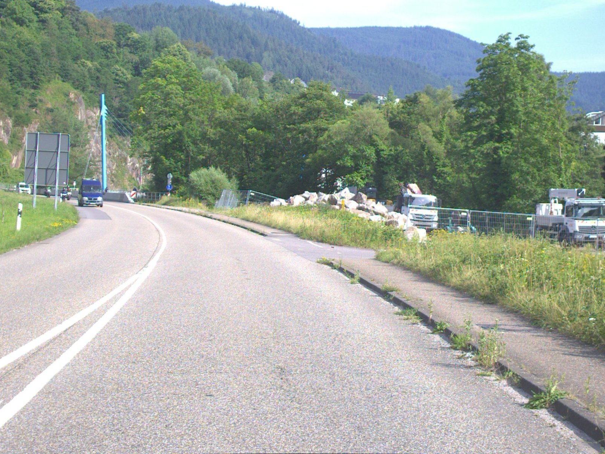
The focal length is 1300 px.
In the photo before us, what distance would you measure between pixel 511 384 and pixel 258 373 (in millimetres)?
2304

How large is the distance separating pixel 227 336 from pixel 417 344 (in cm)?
224

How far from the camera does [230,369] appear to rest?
39.6 feet

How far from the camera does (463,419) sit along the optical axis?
372 inches

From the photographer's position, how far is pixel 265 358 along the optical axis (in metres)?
13.0

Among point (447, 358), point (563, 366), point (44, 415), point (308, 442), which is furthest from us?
point (447, 358)

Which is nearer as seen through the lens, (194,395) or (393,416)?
(393,416)

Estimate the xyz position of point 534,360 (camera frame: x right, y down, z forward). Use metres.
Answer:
(2.22, 1.27, 12.41)

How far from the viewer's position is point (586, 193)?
2977 inches

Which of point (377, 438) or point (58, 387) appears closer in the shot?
point (377, 438)

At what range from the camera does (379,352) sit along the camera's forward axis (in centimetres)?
1368

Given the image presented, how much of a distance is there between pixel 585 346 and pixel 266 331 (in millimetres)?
3818

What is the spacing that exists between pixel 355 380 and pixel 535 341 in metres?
3.51

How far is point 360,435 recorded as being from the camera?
8846 mm

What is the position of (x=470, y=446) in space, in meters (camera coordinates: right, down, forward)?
(1.09, 1.42, 8.45)

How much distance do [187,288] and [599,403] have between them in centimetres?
1405

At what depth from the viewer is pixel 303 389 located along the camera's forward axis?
35.6 ft

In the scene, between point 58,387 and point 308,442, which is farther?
point 58,387

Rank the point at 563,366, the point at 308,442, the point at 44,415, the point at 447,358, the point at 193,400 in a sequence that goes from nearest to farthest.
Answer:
the point at 308,442
the point at 44,415
the point at 193,400
the point at 563,366
the point at 447,358

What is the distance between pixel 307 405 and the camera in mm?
10029

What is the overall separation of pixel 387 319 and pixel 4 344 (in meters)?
5.47

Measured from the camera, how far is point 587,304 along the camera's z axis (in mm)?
15285

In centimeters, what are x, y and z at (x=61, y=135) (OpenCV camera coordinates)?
(-1407, -532, 7554)
